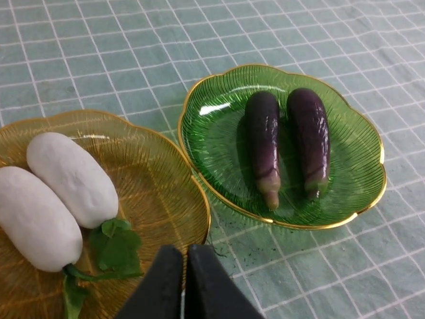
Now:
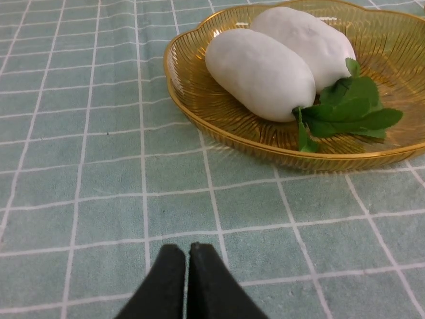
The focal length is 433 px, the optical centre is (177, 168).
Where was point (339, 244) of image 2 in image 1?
out of view
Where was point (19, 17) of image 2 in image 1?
out of view
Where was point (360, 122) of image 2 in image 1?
[116, 276]
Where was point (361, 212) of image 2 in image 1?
out of view
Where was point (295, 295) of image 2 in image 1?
out of view
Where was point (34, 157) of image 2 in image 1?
out of view
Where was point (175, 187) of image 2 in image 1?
out of view
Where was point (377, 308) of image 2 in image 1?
out of view
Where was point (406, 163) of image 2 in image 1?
hidden
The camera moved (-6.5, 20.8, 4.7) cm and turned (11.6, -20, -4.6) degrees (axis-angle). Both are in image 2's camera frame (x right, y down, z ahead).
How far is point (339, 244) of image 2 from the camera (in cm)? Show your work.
Match in image 1: out of view, so can't triangulate
Depth by eye ~ 26.5 cm
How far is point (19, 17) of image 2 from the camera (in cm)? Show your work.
Match in image 1: out of view, so can't triangulate
Depth by eye ~ 55.7 cm
